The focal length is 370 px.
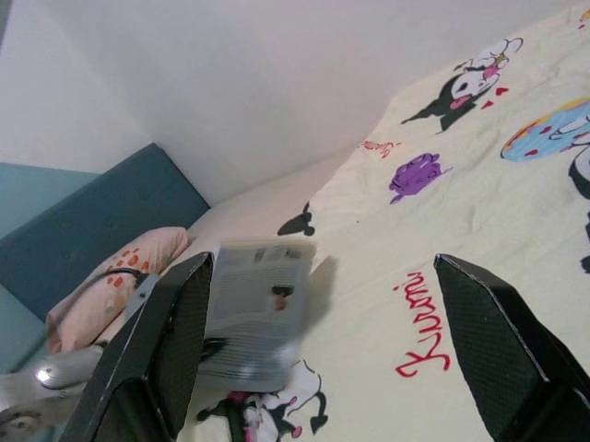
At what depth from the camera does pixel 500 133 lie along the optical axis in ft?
1.855

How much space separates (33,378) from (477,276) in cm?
37.4

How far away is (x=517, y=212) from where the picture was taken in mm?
373

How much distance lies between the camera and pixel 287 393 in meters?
0.352

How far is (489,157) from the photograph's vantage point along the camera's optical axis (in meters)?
0.519

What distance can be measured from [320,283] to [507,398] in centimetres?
43.0

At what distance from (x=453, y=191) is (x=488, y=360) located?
45.0 cm

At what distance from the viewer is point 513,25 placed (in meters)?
0.748

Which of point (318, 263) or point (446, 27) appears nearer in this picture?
point (318, 263)

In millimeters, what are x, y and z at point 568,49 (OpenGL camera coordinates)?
(481, 291, -661)

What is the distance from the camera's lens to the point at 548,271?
28.4 cm

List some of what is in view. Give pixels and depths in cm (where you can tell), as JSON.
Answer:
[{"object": "quilt", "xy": [442, 239], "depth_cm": 41.5}, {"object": "teal headboard", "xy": [102, 226]}, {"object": "peach pillow", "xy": [106, 281]}, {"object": "book", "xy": [259, 308], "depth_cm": 42.3}]

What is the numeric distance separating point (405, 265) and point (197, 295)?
0.357 m

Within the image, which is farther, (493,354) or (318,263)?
(318,263)

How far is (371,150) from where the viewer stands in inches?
34.02

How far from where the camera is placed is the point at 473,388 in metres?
0.090

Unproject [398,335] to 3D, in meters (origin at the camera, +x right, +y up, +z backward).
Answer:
(0.091, -0.105, -0.328)

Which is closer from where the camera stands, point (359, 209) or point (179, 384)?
point (179, 384)
